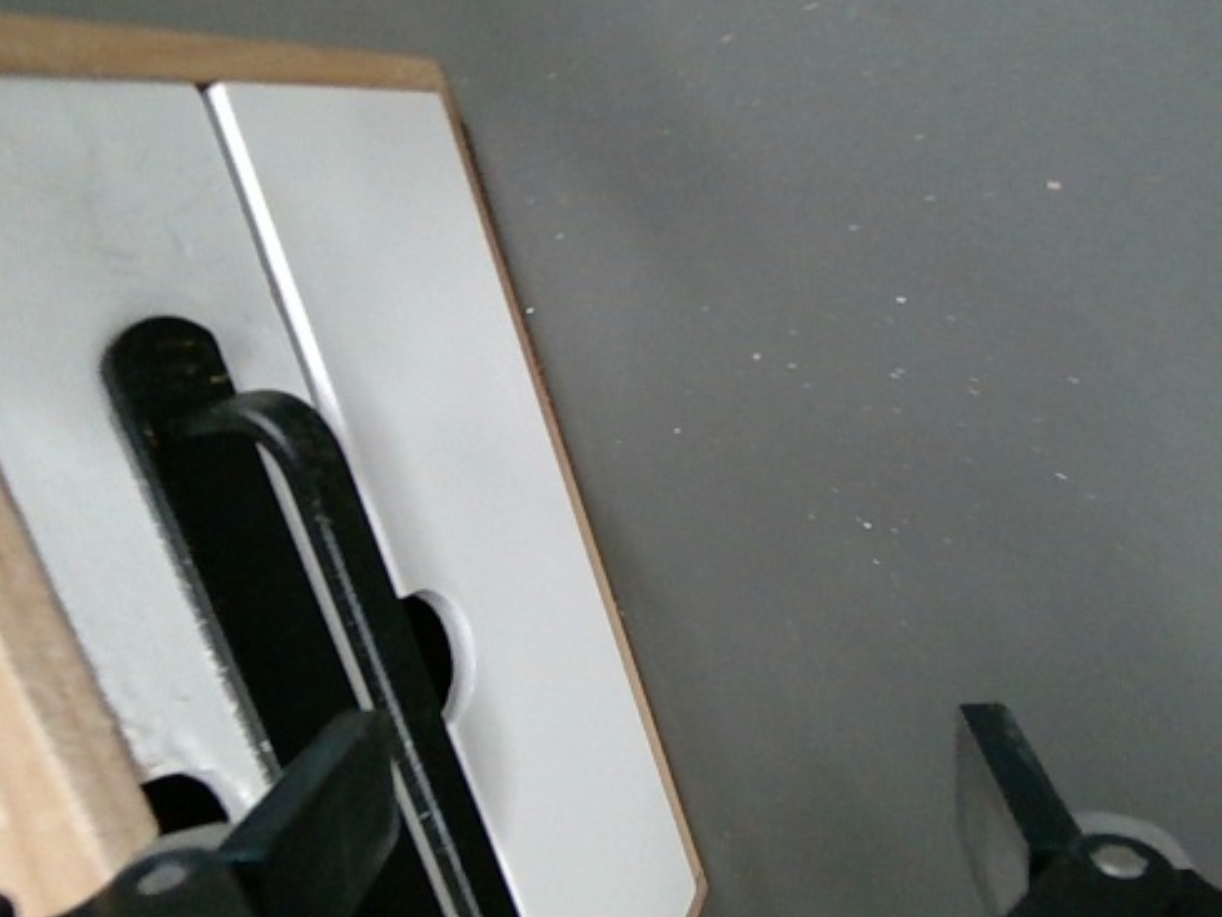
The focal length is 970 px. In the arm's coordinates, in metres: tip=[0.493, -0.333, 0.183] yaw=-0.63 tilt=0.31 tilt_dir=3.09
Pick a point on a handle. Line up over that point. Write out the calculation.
Handle: at (306, 622)
Spot straight below the gripper: (851, 441)
Offset right in the image ≈ -0.104 m
Offset up in the image ≈ -0.003 m
Image right, in the arm's axes = (cos(yaw), sin(yaw)) = (cos(-0.63), sin(-0.63)) = (0.808, -0.589)
Image up, in the arm's axes = (-sin(yaw), cos(yaw)) = (0.589, 0.808)
Move = offset right × image right + offset up × image up = -0.104 × (0.808, -0.589) + (-0.003) × (0.589, 0.808) = (-0.086, 0.059) m
New position = tip + move = (0.493, -0.333) + (-0.086, 0.059) = (0.407, -0.274) m
Length of the move = √((-0.086)² + 0.059²) = 0.104 m
Lined up before moving (within 0.02 m)? 0.104 ≥ 0.02, so no
